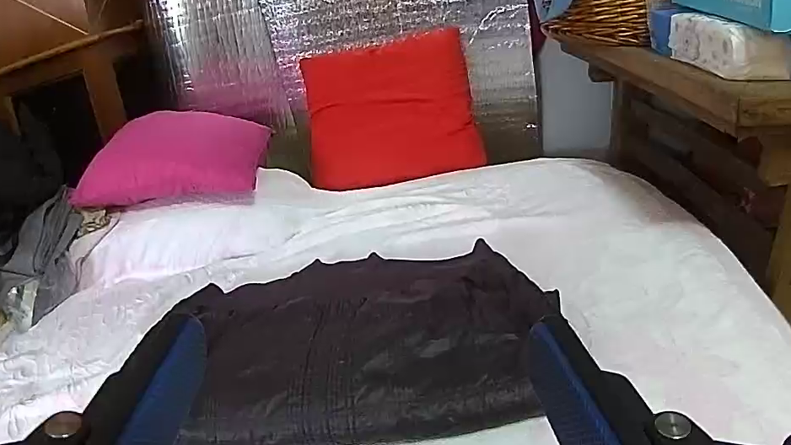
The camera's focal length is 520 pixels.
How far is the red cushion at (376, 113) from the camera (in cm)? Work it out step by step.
True span ≈ 39.4 cm
Endpoints: (310, 126), (470, 95)
Span in pixels = sqrt((470 - 310)^2 + (126 - 95)^2) = 163 px
Depth = focal length * true span / span in pixels = 520 * 39.4 / 163 = 125.7 cm
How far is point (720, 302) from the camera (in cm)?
58.3
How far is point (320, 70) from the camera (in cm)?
129.7
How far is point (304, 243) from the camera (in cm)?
93.4
